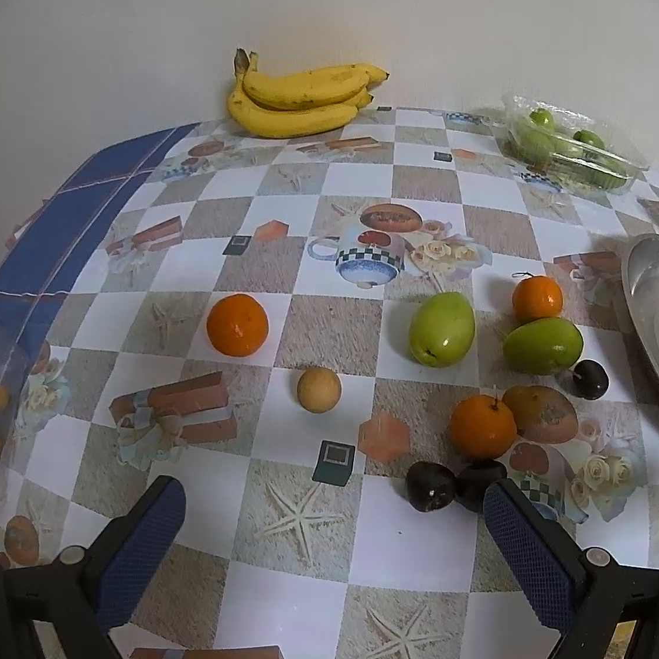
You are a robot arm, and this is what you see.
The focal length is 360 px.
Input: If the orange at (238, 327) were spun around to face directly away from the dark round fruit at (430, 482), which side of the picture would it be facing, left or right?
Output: left
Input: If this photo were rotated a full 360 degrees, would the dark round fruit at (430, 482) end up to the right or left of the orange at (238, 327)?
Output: right
